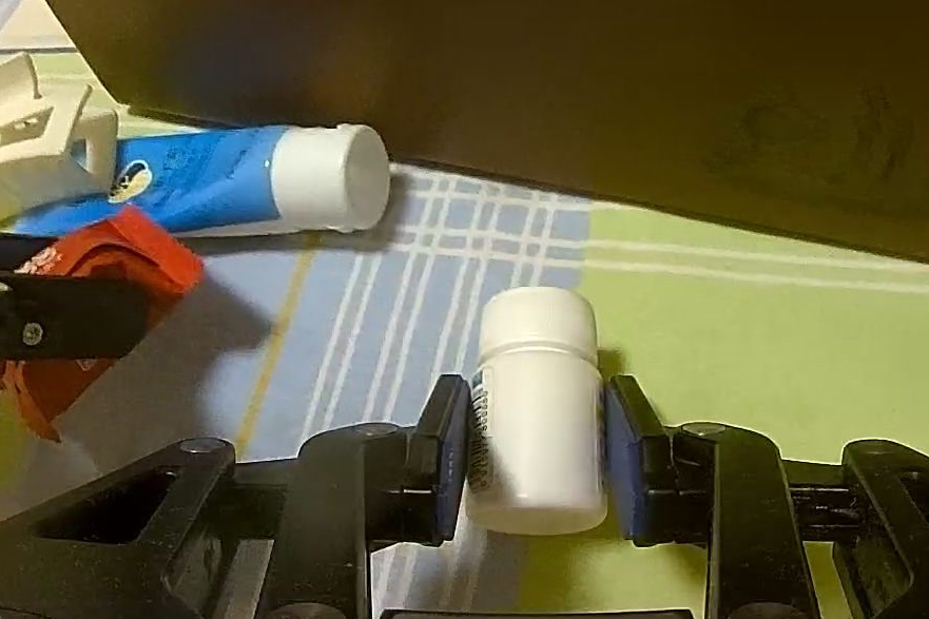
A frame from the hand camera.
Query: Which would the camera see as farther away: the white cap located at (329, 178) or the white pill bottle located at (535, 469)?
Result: white cap
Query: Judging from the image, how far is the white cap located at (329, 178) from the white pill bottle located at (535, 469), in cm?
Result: 10
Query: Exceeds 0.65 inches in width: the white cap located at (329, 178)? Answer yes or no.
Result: yes
